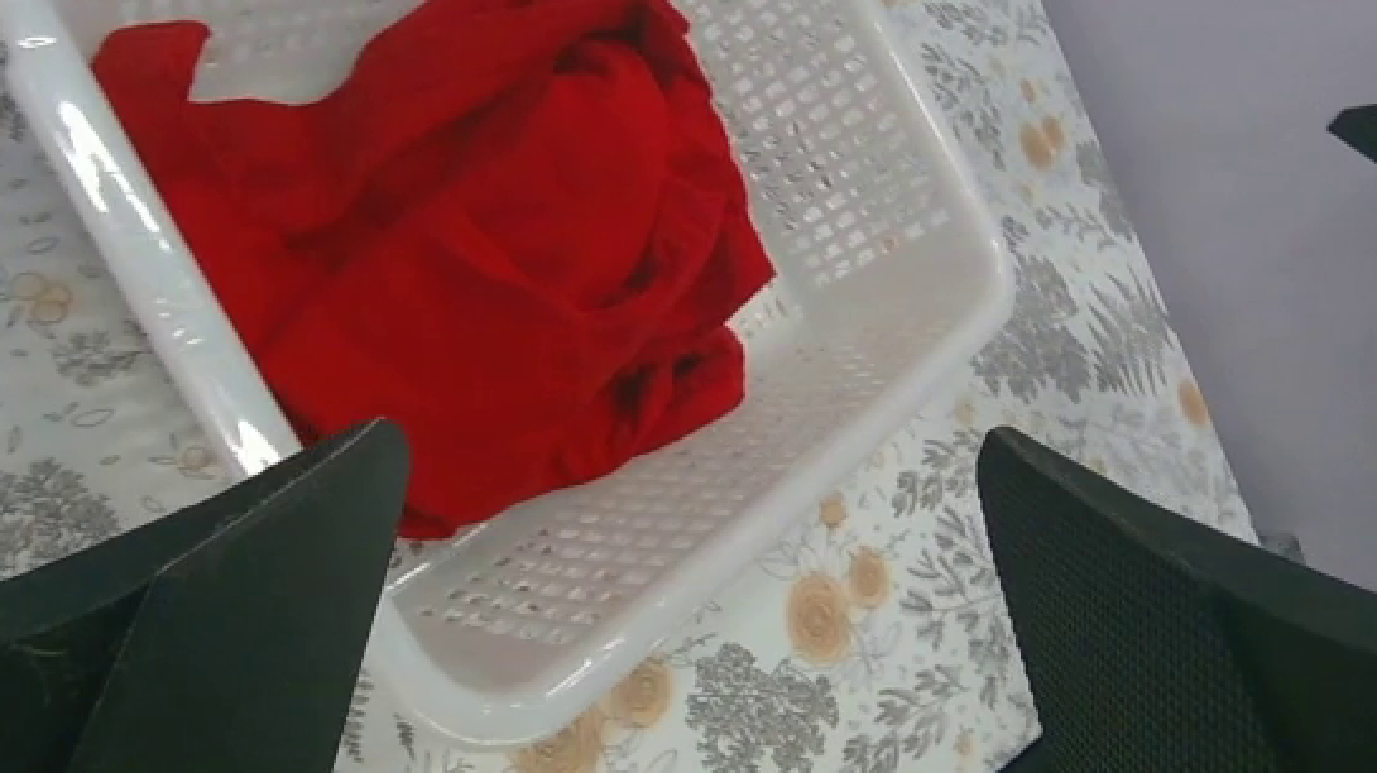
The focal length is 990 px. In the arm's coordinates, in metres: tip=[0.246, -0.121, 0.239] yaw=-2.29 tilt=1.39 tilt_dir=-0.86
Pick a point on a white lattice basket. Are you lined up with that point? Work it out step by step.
White lattice basket: at (966, 296)
Going straight down, the gripper lands at: (237, 629)
Error right in the image ≈ 0.256 m
Error up in the image ≈ 0.162 m
Image right, in the arm's axes = (cos(yaw), sin(yaw)) = (cos(-2.29), sin(-2.29)) = (-0.659, -0.752)
Image up, in the arm's axes = (-sin(yaw), cos(yaw)) = (0.752, -0.659)
Move = error right × image right + error up × image up = 0.256 × (-0.659, -0.752) + 0.162 × (0.752, -0.659) = (-0.047, -0.299) m
Target = tip + move = (0.246, -0.121) + (-0.047, -0.299) = (0.199, -0.420) m
Length of the move = √((-0.047)² + (-0.299)²) = 0.303 m
Lined up (within 0.02 m)? 0.303 ≥ 0.02, so no
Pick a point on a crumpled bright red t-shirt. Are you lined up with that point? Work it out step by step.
Crumpled bright red t-shirt: at (488, 213)
Going straight down, the gripper lands at: (237, 629)
Error right in the image ≈ 0.034 m
Error up in the image ≈ 0.131 m
Image right, in the arm's axes = (cos(yaw), sin(yaw)) = (cos(-2.29), sin(-2.29)) = (-0.659, -0.752)
Image up, in the arm's axes = (-sin(yaw), cos(yaw)) = (0.752, -0.659)
Move = error right × image right + error up × image up = 0.034 × (-0.659, -0.752) + 0.131 × (0.752, -0.659) = (0.076, -0.112) m
Target = tip + move = (0.246, -0.121) + (0.076, -0.112) = (0.322, -0.233) m
Length of the move = √(0.076² + (-0.112)²) = 0.135 m
Lined up (within 0.02 m)? 0.135 ≥ 0.02, so no
